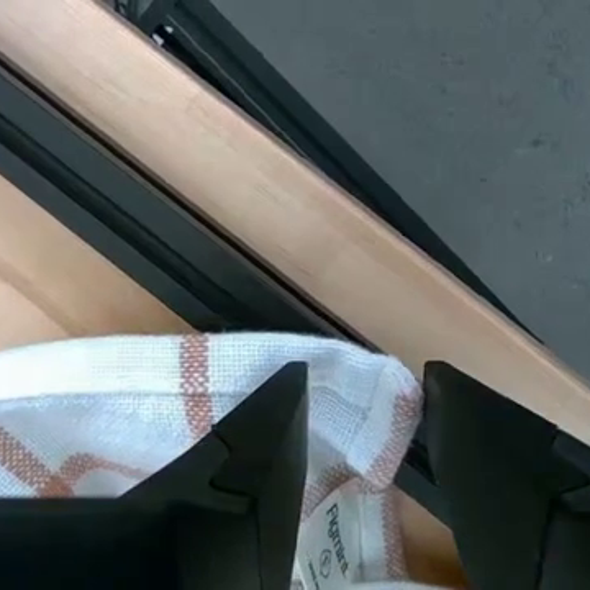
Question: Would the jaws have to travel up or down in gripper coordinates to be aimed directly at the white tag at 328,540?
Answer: Move the gripper down.

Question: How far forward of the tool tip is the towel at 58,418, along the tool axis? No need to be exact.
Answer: Still 1 cm.

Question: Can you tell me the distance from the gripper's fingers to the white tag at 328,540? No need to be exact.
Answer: Around 6 cm, I'd say.

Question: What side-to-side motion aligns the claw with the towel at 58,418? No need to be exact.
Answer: Something like 7 cm to the left.

